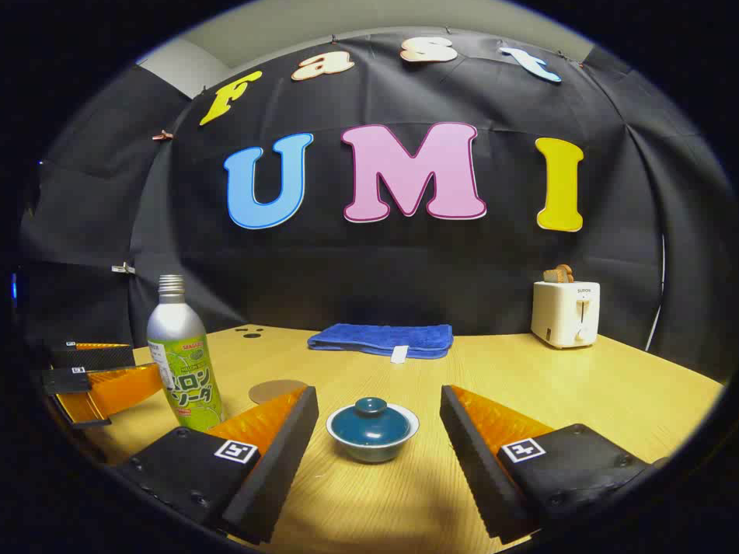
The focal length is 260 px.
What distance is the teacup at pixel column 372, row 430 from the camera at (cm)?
16.5 cm
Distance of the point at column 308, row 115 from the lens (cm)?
61.1 cm
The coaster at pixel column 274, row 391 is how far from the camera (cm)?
33.4 cm
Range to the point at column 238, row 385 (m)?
0.343 m
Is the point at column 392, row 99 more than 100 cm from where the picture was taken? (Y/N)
N
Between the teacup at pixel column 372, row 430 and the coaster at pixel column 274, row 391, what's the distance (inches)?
9.3 in
